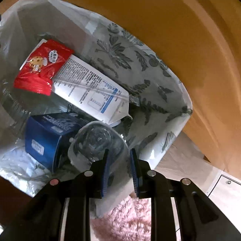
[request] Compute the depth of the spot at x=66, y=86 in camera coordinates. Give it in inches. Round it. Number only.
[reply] 6
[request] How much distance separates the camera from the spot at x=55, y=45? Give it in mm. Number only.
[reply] 137
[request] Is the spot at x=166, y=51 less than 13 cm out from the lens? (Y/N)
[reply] Y.
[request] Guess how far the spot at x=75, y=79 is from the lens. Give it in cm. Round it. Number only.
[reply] 17
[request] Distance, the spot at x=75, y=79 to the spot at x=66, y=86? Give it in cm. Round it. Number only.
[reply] 2
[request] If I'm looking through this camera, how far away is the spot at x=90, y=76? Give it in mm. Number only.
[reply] 173
